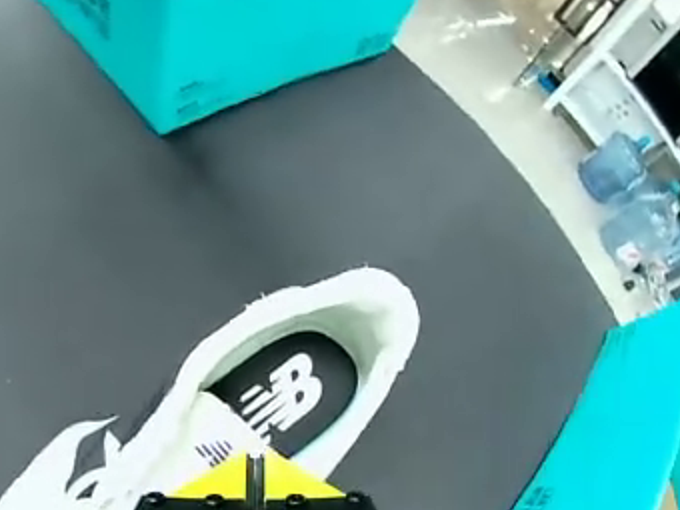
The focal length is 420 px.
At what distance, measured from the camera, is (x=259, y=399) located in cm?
21.0

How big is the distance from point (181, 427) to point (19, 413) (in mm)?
145

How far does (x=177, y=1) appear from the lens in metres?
0.198

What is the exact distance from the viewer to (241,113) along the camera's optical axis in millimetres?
341

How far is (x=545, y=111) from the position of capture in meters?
2.255

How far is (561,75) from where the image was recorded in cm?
246.4

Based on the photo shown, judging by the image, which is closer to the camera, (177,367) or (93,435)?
(93,435)

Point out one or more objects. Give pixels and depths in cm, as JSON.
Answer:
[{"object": "dark insole", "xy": [281, 397], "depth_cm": 21.3}]

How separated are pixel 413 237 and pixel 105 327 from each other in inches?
9.70

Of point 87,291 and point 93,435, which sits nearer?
point 93,435

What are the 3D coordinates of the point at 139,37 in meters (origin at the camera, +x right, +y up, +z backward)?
(-0.129, 0.155, -0.238)

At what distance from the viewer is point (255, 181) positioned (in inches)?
12.41

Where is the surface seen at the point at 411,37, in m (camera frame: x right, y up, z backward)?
(0.425, 1.165, -2.030)

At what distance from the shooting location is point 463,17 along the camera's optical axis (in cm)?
246.3

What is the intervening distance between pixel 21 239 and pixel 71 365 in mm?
99

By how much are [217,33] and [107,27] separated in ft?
0.336

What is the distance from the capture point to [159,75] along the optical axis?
0.250 meters

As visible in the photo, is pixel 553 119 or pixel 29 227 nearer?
pixel 29 227
